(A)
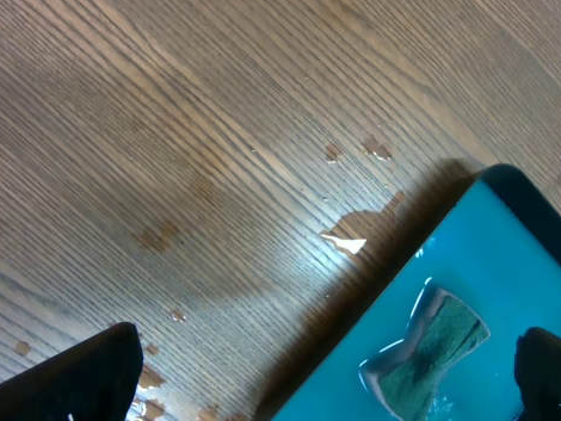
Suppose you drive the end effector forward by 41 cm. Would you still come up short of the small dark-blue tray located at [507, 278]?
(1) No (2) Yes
(1)
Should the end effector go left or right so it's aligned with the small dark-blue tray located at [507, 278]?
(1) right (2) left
(1)
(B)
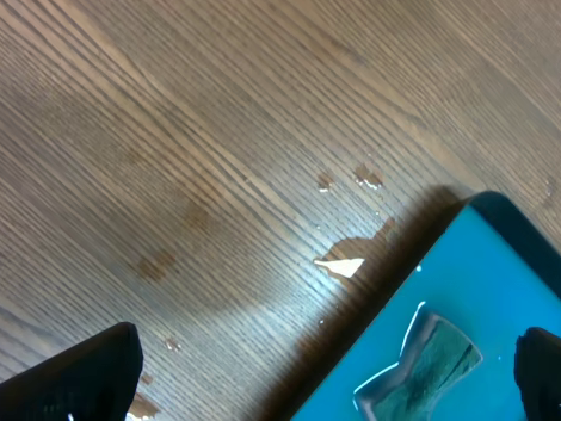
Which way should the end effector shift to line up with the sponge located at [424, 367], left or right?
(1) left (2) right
(2)
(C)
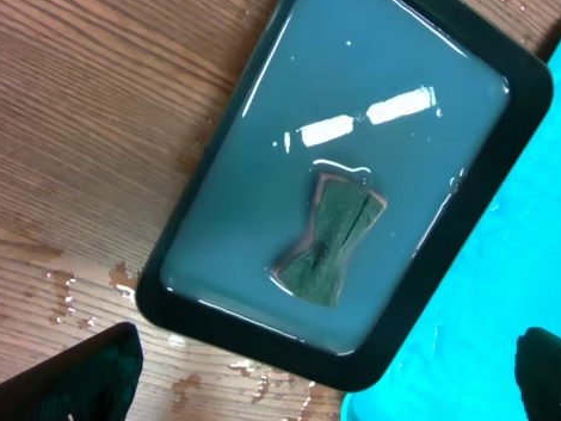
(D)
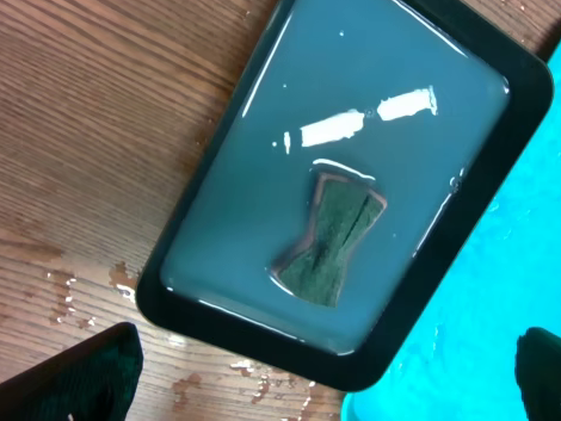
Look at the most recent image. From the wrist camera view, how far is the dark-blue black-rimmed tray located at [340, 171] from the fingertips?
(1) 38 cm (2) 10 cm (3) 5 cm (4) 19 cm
(4)
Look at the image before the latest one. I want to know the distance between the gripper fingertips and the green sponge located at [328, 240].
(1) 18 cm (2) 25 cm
(1)
